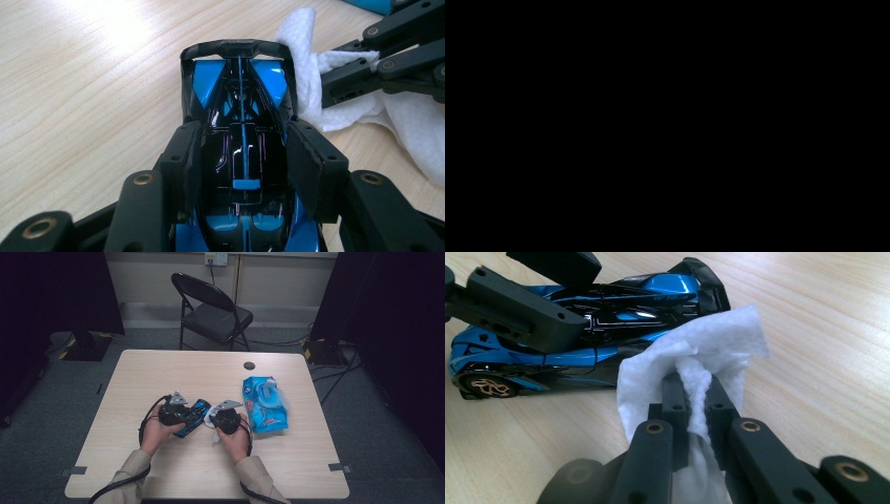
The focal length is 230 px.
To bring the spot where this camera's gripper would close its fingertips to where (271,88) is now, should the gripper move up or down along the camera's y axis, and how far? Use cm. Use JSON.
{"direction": "up", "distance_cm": 2.6}

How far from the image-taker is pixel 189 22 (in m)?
0.195

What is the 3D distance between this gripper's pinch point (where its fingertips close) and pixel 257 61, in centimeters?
4.3

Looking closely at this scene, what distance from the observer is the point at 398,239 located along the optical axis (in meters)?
0.046

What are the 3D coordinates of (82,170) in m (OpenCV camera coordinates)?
(-0.082, 0.026, 0.132)

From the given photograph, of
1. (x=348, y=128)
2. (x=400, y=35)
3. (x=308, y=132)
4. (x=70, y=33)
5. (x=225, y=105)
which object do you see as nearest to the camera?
(x=308, y=132)

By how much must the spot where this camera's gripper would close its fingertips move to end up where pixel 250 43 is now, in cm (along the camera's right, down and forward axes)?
(0.5, -5.1, 0.5)

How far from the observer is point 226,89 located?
0.108 m

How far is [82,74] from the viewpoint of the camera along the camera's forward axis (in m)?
0.166

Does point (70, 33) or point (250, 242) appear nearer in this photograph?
point (250, 242)

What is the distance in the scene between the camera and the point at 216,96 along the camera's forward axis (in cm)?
10.6

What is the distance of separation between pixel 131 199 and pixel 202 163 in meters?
0.037

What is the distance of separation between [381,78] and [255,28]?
11.1cm

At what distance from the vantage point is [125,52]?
0.581ft

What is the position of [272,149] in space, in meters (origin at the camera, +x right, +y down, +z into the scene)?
(0.021, 0.010, 0.094)

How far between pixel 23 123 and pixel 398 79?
0.719ft

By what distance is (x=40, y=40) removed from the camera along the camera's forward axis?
181 millimetres

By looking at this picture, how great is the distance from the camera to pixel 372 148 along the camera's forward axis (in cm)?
14.2

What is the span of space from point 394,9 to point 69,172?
0.694ft

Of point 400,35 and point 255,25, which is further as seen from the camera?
point 255,25

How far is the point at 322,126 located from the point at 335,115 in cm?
1.1

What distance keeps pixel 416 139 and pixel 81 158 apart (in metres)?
0.197

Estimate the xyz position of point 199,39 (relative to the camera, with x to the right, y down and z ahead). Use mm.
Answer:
(-19, -71, 185)

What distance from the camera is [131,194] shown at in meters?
0.060

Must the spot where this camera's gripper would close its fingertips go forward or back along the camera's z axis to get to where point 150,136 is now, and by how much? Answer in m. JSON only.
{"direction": "forward", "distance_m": 0.029}

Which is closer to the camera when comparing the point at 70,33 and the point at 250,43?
the point at 250,43

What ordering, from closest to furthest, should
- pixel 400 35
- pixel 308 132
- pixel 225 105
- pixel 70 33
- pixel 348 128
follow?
1. pixel 308 132
2. pixel 225 105
3. pixel 400 35
4. pixel 348 128
5. pixel 70 33
